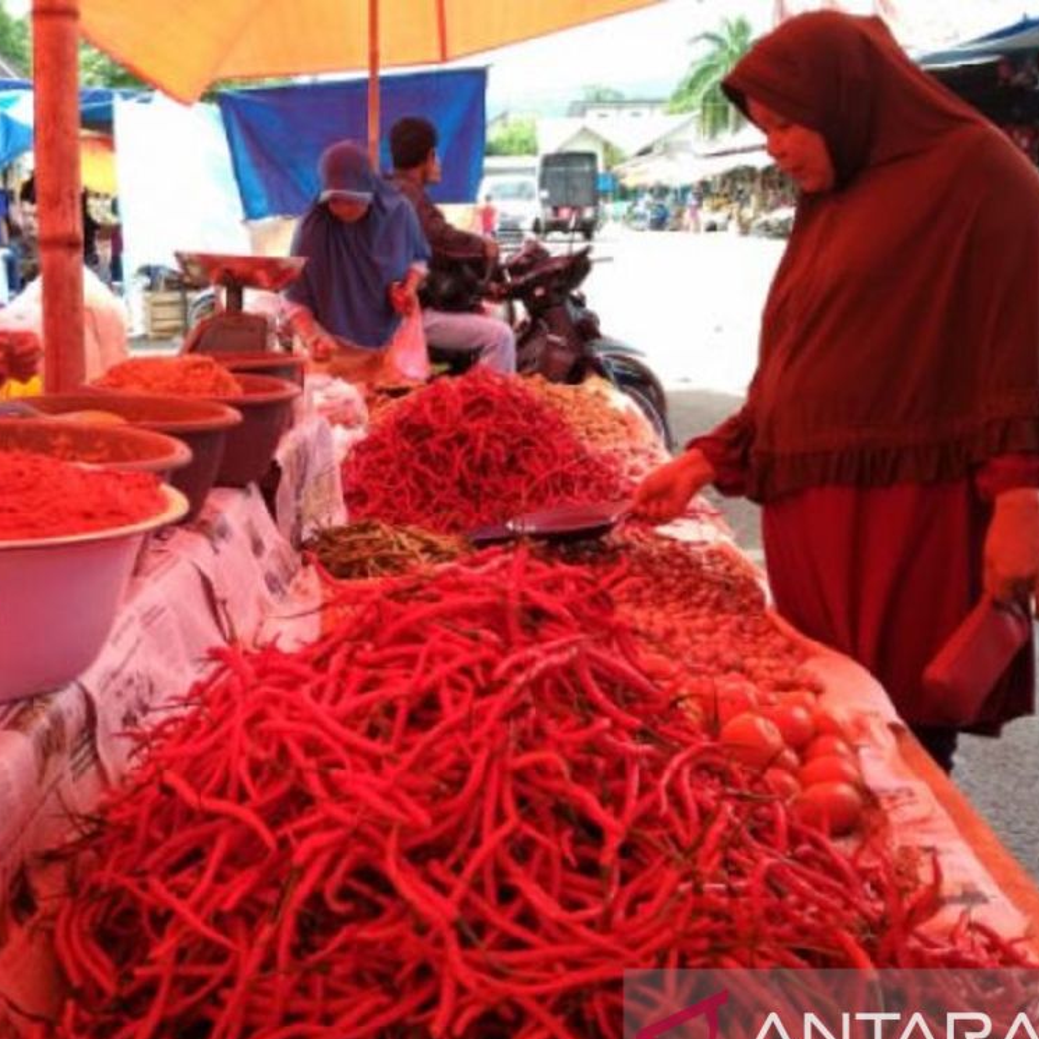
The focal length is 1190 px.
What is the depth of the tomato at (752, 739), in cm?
171.1
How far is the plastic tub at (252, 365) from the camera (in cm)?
277.7
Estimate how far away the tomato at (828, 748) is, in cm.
178.3
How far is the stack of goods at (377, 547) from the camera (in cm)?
277.3
